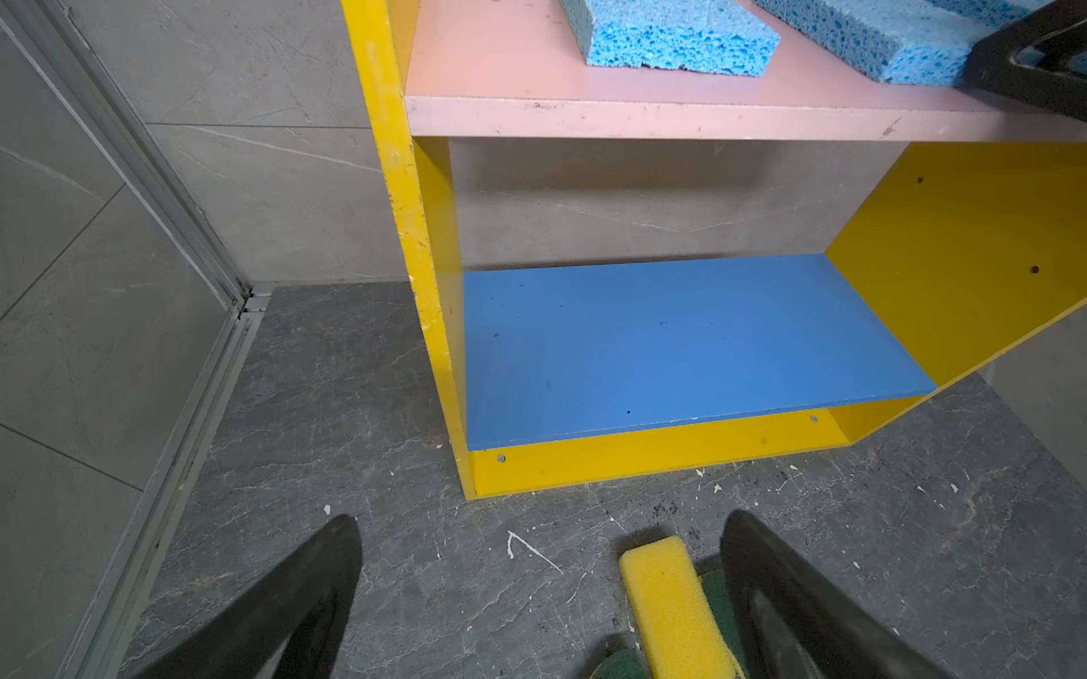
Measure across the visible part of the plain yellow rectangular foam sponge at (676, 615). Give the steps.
True span ≈ 7.2 cm
Endpoints: (639, 629), (708, 604)
Apparent span = √((708 − 639)² + (629 − 604)²) = 73 px
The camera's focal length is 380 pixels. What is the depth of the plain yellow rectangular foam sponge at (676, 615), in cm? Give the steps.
Depth = focal length × true span / apparent span = 380 × 7.2 / 73 = 37.5 cm
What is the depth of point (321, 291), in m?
0.61
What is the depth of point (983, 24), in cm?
18.3
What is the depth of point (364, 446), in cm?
46.4
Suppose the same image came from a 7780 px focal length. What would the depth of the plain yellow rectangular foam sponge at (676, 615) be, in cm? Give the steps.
Depth = focal length × true span / apparent span = 7780 × 7.2 / 73 = 767.3 cm
